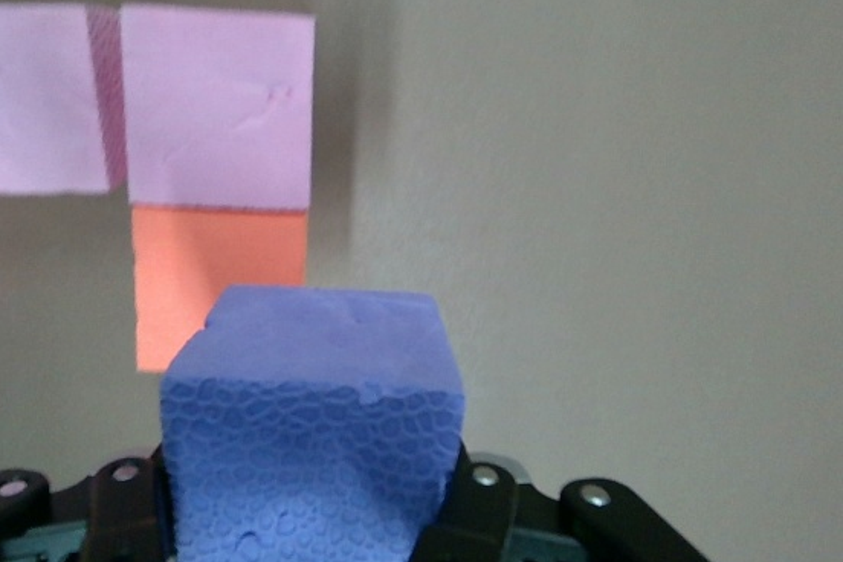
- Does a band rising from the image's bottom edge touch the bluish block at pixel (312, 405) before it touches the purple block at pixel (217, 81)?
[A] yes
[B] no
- A
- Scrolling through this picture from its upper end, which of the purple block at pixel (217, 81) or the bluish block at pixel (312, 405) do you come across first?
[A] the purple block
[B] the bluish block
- A
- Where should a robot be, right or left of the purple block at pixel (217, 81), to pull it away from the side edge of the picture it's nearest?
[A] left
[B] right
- B
